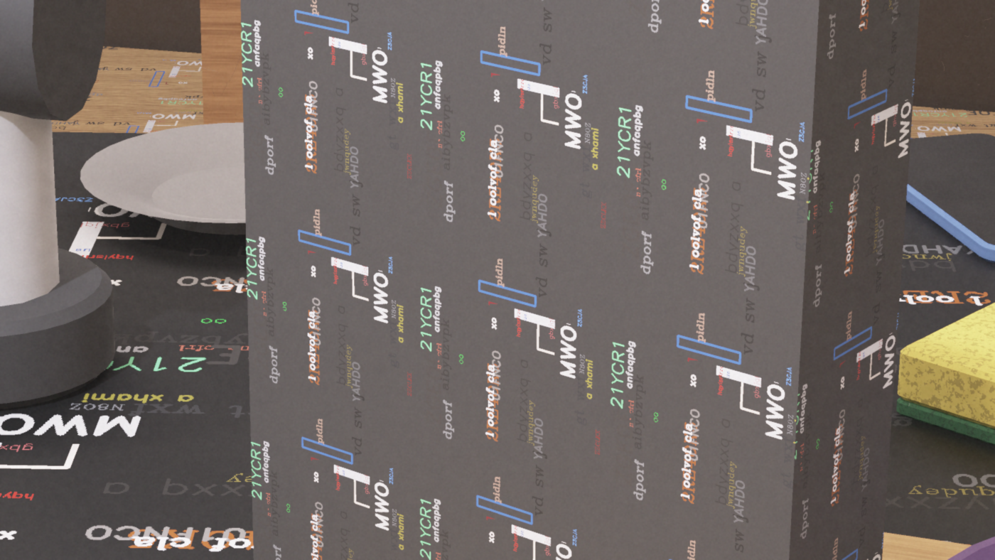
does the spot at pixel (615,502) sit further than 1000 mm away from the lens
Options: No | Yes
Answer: No
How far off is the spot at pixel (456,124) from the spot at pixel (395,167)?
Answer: 27 mm
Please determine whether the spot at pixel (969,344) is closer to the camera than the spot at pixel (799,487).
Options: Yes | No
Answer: No
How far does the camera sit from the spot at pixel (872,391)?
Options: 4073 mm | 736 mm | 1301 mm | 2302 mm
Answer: 736 mm
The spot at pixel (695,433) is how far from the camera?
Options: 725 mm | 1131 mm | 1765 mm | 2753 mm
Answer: 725 mm
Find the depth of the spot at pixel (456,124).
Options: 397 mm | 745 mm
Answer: 745 mm
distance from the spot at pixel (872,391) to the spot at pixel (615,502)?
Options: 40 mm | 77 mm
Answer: 77 mm
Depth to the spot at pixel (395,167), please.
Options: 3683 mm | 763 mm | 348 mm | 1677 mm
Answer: 763 mm
